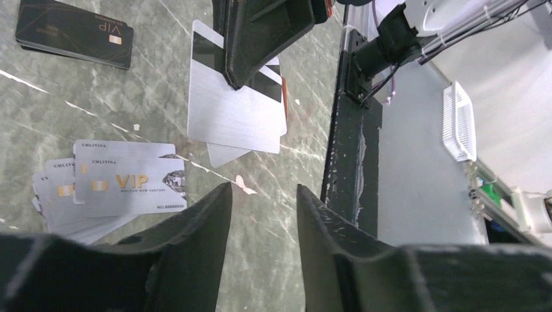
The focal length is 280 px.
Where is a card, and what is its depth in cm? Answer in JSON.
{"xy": [135, 185], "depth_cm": 25.6}
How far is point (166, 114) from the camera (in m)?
0.31
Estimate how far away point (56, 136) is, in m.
0.24
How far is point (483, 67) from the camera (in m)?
1.03
